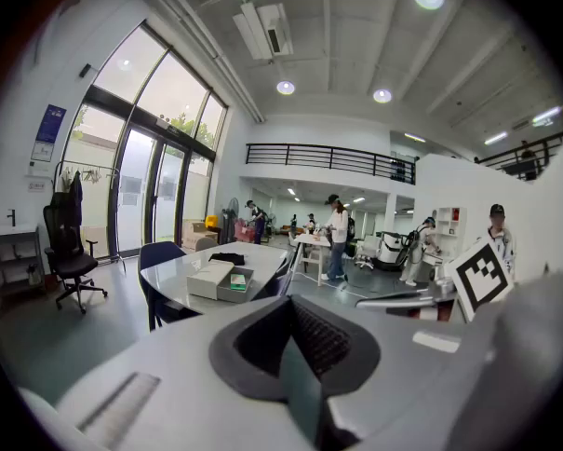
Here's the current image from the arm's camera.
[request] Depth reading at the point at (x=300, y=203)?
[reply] 19.8 feet
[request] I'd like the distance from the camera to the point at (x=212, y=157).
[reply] 11.9 feet
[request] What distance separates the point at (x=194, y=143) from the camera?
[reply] 9.4 feet
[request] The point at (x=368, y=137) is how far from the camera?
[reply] 12.5 feet
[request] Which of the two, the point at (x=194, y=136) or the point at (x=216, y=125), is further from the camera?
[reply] the point at (x=216, y=125)
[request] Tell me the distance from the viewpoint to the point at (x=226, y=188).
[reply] 13.5 feet
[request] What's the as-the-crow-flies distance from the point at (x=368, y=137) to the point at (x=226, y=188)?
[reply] 16.2 feet
